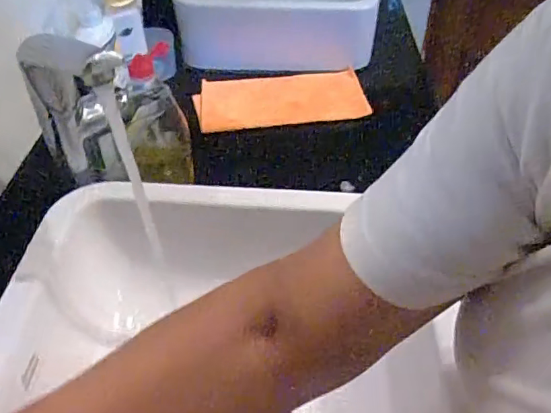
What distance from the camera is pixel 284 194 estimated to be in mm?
541

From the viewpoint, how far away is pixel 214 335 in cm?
30.6

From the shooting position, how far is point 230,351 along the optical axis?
0.307 meters

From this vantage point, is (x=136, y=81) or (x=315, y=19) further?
(x=315, y=19)

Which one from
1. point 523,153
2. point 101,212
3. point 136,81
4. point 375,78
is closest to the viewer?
point 523,153

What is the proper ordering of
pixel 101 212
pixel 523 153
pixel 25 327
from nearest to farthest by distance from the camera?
pixel 523 153 < pixel 25 327 < pixel 101 212

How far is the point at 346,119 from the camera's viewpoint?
0.877m

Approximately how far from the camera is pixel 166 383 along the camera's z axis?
30.2 cm

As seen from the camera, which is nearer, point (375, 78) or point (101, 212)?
point (101, 212)

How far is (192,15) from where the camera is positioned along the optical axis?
3.134 feet

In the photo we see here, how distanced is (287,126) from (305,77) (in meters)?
0.141

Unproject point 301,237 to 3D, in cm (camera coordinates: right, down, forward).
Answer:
(2.6, 3.3, 55.5)

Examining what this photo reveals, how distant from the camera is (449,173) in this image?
23.5 centimetres

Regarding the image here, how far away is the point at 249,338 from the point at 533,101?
197 mm

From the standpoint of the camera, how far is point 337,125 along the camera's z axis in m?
0.873

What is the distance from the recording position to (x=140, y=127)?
0.631 meters

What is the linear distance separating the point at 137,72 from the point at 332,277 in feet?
1.374

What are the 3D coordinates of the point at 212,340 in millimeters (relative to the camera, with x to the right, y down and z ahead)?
(-37, 78, 306)

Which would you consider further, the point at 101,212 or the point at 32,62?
the point at 101,212

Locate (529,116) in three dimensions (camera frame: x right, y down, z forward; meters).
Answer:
(0.099, -0.036, 0.203)

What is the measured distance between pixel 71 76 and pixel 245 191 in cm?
20.5

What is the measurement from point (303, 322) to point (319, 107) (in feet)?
2.016
